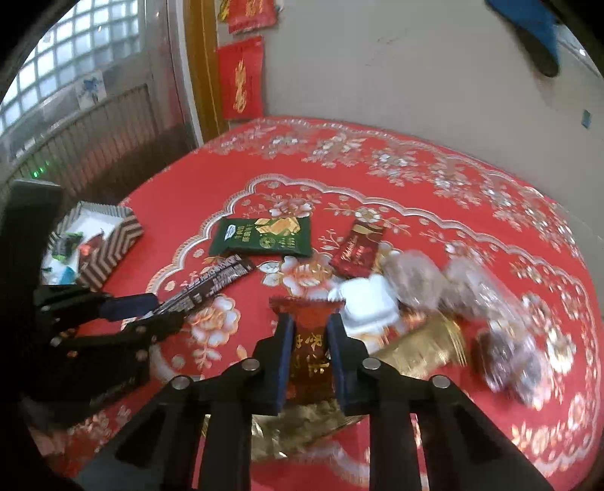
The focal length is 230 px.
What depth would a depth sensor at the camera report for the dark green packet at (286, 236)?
8.6 inches

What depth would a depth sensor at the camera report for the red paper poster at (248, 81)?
19.5 inches

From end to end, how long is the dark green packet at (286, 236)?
3.8 inches

